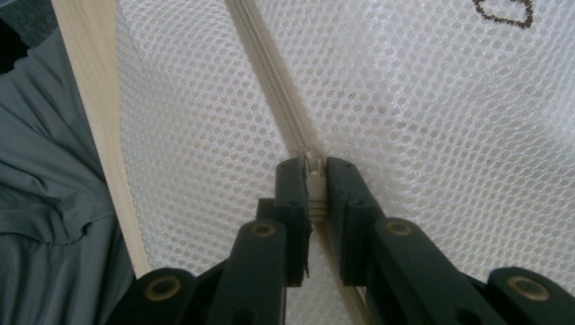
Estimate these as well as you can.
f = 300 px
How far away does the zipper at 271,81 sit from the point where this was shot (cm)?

Looks like 12.7 cm.

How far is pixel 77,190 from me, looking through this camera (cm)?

That's 21.3 cm.

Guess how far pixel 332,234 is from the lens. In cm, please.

It's roughly 8.8 cm from the lens.

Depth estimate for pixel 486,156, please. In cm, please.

Roughly 11.0 cm from the viewpoint.

